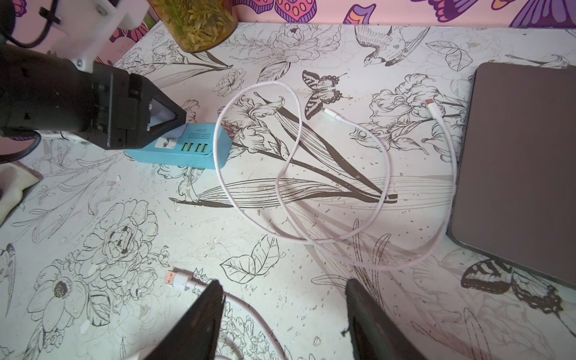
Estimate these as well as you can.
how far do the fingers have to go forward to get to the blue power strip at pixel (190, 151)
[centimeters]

The axial distance from the jaws to the blue power strip at pixel (190, 151) is 18.1 centimeters.

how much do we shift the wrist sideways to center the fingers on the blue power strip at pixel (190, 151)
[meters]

Measured sideways from the fingers, the position of the blue power strip at pixel (190, 151) is 0.119 meters to the left.

